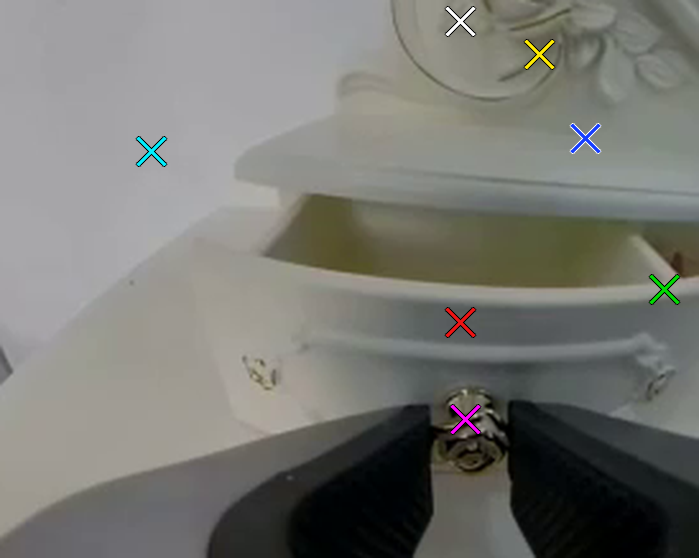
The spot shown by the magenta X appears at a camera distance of 86 mm.
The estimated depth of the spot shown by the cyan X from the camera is 322 mm.
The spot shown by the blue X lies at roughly 211 mm from the camera.
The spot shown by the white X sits 192 mm from the camera.
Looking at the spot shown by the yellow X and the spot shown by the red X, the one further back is the spot shown by the yellow X.
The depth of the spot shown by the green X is 75 mm.
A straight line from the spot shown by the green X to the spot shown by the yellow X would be 189 mm long.
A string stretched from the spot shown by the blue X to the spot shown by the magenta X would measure 219 mm.
